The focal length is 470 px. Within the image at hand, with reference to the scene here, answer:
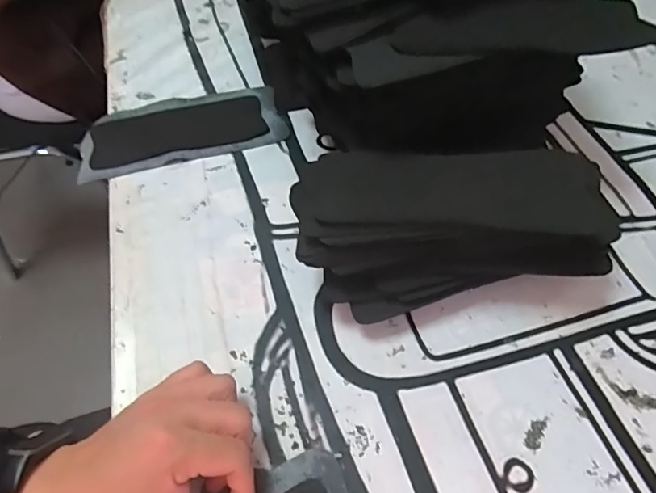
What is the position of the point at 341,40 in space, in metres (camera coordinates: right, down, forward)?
(0.009, -0.146, 0.334)

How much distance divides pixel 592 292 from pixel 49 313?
145.8cm

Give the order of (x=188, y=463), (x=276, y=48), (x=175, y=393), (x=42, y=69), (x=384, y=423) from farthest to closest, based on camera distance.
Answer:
(x=42, y=69), (x=276, y=48), (x=384, y=423), (x=175, y=393), (x=188, y=463)

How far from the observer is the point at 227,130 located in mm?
513

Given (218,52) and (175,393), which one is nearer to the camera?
(175,393)

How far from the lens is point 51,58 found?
867mm

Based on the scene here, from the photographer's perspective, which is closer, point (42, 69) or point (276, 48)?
point (276, 48)

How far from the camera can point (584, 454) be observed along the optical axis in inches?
13.45

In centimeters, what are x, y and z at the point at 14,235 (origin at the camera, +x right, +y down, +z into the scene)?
(-93.0, -3.2, 132.8)

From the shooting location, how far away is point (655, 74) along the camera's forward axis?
1.977 feet

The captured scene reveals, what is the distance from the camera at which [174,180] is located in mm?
475

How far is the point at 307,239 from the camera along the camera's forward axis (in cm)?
33.9

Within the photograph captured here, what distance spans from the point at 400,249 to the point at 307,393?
130 millimetres

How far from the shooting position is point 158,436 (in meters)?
0.268

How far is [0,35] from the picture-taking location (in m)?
0.857

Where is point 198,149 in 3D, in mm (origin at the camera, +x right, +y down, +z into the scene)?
(-141, -104, 496)

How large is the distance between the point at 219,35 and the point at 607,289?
55.0 cm

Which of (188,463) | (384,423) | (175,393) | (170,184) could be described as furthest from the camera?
(170,184)

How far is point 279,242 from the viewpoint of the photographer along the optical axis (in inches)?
17.07

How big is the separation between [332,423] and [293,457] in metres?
0.037

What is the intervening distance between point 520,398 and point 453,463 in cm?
7.4

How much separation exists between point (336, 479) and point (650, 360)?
0.265m
